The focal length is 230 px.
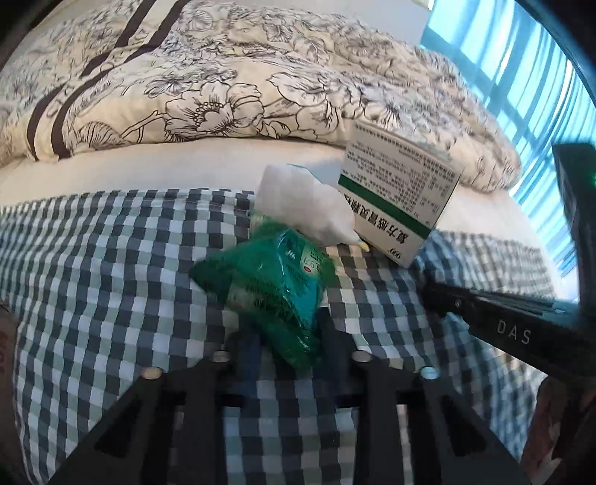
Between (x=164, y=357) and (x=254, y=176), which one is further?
(x=254, y=176)

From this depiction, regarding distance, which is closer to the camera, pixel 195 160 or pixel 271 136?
pixel 195 160

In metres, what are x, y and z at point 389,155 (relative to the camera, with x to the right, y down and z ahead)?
(0.060, -0.060, 0.119)

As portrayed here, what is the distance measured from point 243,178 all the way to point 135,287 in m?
0.13

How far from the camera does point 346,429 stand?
8.9cm

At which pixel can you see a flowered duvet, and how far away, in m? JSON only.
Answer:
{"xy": [223, 75], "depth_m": 0.196}

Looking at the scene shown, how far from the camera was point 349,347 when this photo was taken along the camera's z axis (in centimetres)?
8.4

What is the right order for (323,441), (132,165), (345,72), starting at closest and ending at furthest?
(323,441), (132,165), (345,72)

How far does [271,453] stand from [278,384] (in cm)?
3.7

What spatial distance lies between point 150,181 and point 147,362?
5.99 inches

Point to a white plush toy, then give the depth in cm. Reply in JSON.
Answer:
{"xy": [298, 201], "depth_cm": 12.9}

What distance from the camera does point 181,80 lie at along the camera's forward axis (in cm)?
19.1

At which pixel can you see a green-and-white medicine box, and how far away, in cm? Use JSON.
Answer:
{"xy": [402, 201], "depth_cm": 12.6}

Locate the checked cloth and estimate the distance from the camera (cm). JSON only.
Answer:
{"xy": [111, 280], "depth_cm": 10.9}

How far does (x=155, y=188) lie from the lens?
165 mm

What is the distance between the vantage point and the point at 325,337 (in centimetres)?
9.0

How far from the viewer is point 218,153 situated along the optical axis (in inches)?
8.31

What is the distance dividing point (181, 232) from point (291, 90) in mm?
190

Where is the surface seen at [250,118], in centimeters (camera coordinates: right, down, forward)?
(-4.1, -14.6, 21.1)

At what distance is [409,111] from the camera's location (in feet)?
0.81

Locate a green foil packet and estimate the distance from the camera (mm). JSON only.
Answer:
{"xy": [268, 283], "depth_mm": 90}

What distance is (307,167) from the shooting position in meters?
0.22
